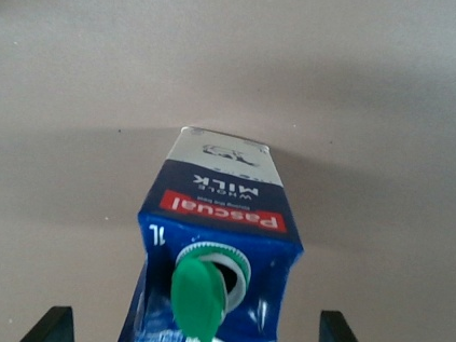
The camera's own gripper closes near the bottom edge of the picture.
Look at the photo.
If the end effector should aim straight at the milk, what in-plane move is needed? Measure in inches. A rough figure will do.
=> 0 inches to the right / 1 inch up
